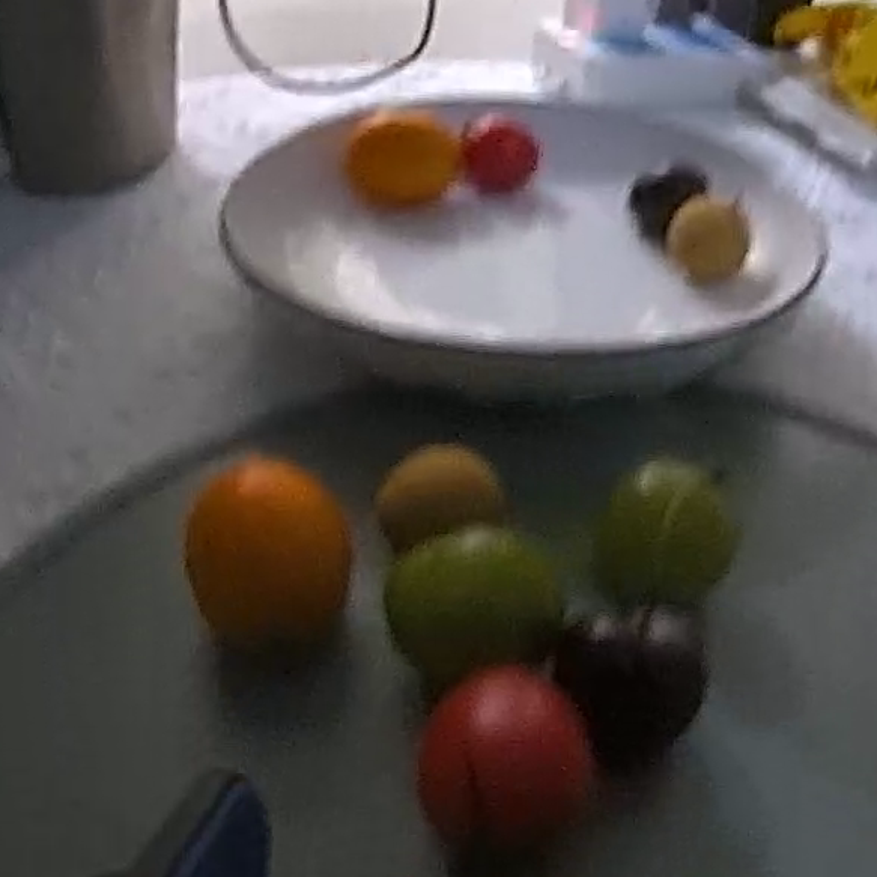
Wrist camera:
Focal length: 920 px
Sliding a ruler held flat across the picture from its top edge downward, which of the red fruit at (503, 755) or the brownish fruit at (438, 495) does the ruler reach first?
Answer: The brownish fruit
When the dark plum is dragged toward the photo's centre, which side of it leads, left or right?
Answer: Left
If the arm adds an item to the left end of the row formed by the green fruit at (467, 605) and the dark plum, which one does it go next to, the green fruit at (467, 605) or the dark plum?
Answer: The green fruit
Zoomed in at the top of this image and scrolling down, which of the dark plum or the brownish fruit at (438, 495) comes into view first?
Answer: The brownish fruit
